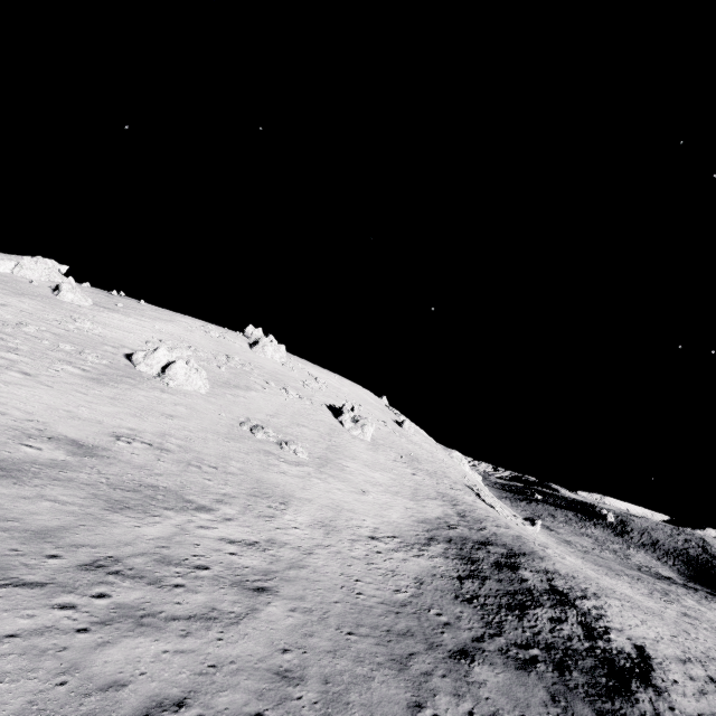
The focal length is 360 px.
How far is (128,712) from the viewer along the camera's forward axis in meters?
7.40

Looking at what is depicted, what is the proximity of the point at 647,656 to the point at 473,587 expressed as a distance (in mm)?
8052

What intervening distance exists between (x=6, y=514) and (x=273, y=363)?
48266mm

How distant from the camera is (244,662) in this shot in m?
9.77

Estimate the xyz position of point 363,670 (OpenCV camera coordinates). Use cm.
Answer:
(16, 964, 1103)

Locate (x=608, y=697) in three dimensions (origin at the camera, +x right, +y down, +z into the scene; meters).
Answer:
(9.33, 12.66, 13.35)

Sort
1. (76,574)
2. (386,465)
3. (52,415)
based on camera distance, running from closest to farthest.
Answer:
(76,574) < (52,415) < (386,465)

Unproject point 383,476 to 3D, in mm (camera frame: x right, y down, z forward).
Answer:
(2705, 12683, 38469)

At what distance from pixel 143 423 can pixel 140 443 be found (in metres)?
3.20

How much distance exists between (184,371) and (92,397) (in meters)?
9.90

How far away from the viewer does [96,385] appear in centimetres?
2606

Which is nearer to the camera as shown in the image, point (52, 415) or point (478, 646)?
point (478, 646)

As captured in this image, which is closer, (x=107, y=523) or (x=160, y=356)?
(x=107, y=523)

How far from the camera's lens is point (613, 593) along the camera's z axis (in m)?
26.6

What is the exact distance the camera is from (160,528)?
1482 cm

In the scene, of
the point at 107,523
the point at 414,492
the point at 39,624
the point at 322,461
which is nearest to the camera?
the point at 39,624

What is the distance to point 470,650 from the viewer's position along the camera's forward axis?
46.2 ft

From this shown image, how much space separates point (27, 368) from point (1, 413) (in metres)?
7.64

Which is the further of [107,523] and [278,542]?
[278,542]

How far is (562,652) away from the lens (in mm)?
15695

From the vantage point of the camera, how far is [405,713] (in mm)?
9875

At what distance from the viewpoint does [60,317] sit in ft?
119

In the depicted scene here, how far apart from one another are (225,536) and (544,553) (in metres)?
28.4
